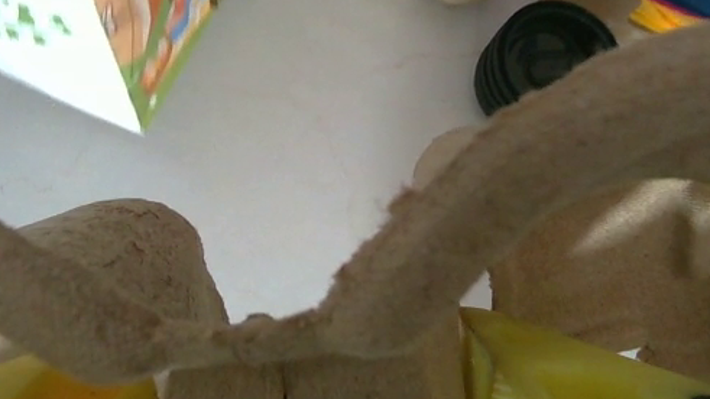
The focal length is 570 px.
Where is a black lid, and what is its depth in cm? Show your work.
Position in the image: (548, 38)
Edges: (475, 81), (591, 14)
Size in the image = √((591 - 475)² + (81 - 14)²) = 134 px
True size ≈ 9.0 cm
Distance = focal length · true size / size in the image = 570 · 9.0 / 134 = 38.3 cm
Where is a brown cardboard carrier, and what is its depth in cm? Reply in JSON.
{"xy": [346, 388], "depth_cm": 6.4}
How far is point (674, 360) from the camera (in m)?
0.098
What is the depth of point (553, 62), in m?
0.400
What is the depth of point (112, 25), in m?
0.273
